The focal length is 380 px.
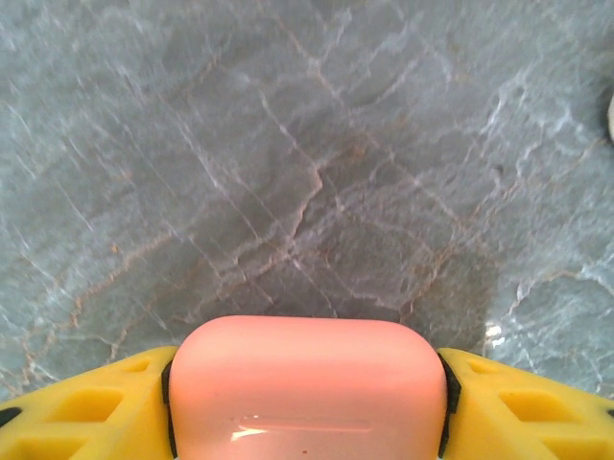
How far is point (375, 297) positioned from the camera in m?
0.10

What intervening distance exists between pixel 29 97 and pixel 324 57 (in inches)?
2.97

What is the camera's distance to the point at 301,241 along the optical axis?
0.10 m

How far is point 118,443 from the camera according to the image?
6.3 centimetres

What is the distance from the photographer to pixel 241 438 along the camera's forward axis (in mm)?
74

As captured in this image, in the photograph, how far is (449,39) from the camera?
3.27 inches

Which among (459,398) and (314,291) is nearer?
(459,398)

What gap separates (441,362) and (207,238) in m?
0.07

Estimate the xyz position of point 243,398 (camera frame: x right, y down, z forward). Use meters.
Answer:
(-0.013, 0.033, 0.072)

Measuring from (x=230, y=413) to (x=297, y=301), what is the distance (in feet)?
0.11

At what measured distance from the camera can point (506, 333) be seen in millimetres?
96

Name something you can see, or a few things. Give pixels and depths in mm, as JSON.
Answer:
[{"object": "salmon-pink charging case", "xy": [305, 369], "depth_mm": 72}]

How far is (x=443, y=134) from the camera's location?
0.287ft

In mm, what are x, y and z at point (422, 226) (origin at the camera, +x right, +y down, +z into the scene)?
(27, 0, 92)

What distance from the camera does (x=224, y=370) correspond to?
7.3cm

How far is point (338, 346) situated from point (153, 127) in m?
0.07
